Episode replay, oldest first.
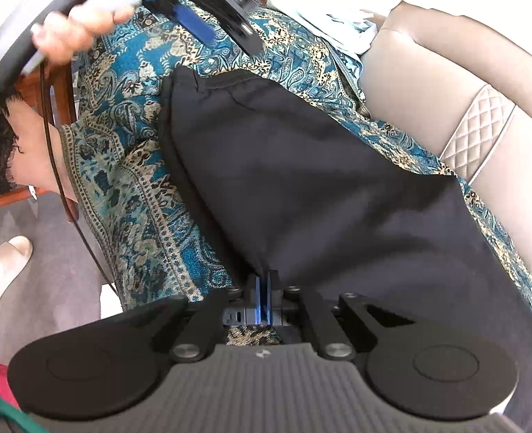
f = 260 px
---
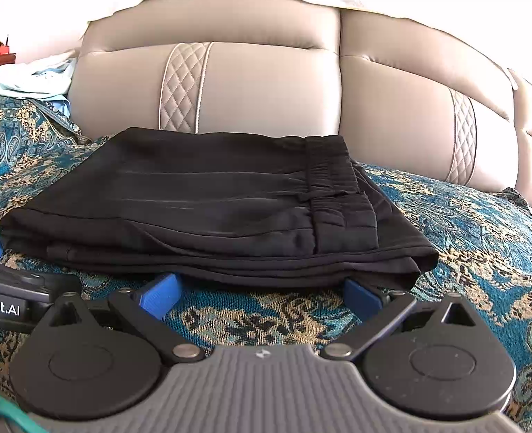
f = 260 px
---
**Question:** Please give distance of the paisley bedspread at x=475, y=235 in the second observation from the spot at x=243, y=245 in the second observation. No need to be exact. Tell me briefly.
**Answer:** It comes to 267 mm.

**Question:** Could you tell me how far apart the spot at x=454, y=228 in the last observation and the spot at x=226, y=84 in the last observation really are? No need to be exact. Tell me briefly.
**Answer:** Best guess: 467 mm.

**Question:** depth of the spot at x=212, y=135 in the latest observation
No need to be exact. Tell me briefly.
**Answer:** The depth is 307 mm.

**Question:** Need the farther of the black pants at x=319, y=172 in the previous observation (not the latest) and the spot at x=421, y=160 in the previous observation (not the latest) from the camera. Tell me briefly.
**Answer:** Looks like the spot at x=421, y=160 in the previous observation (not the latest).

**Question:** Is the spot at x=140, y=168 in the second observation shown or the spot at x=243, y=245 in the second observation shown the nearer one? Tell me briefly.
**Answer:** The spot at x=243, y=245 in the second observation shown is in front.

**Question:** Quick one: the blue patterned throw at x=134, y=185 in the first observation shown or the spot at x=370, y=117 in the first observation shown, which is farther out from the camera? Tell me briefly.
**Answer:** The spot at x=370, y=117 in the first observation shown is further.

